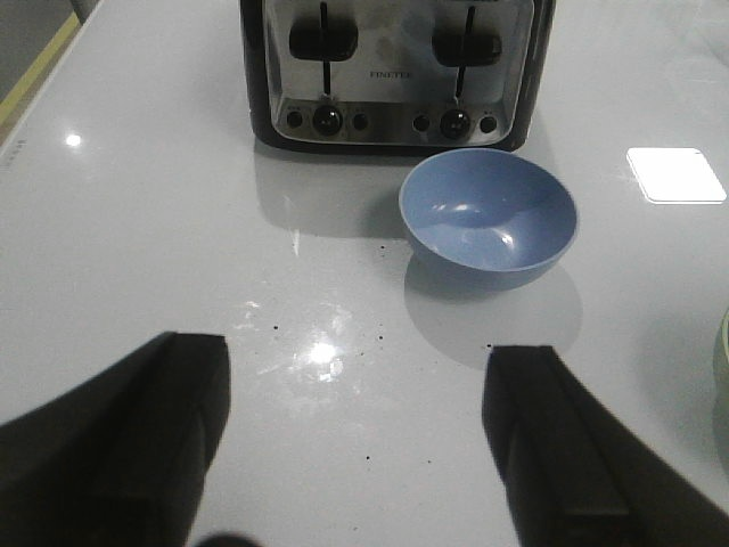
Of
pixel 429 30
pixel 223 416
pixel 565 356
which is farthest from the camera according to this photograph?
pixel 429 30

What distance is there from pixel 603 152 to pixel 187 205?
0.403 m

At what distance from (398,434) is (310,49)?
0.300m

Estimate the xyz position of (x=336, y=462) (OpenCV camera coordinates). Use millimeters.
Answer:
(-18, 133, 349)

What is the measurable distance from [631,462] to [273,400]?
1.056 ft

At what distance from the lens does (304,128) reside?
1.680 ft

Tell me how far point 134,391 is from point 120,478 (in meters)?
0.017

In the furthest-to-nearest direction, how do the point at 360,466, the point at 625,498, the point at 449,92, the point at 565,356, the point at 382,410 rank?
the point at 449,92 > the point at 565,356 > the point at 382,410 > the point at 360,466 > the point at 625,498

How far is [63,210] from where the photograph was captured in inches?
19.51

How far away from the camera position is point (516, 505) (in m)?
0.091

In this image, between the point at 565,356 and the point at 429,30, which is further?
the point at 429,30

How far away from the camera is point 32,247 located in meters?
0.465

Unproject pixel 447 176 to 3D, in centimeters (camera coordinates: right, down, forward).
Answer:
(6.9, -6.1, 47.2)

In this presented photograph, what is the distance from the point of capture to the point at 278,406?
1.224 ft

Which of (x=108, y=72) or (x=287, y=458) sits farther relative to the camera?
(x=108, y=72)

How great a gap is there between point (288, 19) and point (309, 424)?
1.020 ft

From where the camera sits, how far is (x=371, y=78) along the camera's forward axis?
482 mm

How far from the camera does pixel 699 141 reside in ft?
1.869

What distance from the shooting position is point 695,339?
413mm

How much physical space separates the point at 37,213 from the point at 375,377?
33.4cm

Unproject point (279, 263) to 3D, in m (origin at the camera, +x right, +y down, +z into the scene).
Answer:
(-0.070, 0.013, 0.456)

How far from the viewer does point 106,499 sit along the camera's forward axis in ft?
0.239

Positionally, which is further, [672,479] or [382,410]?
[382,410]
